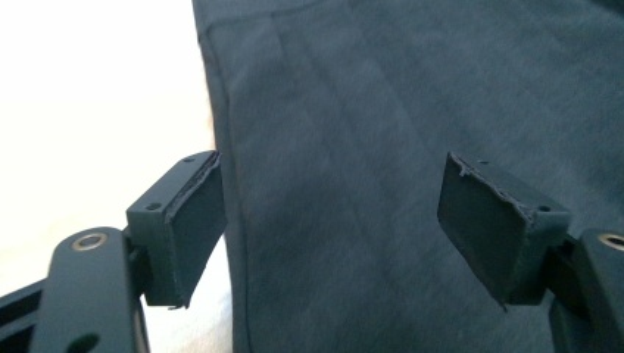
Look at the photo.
nearer of pixel 12,112 and pixel 139,230: pixel 139,230
pixel 15,205 distance to camera: 15.7cm
depth to pixel 415,190: 16.6cm
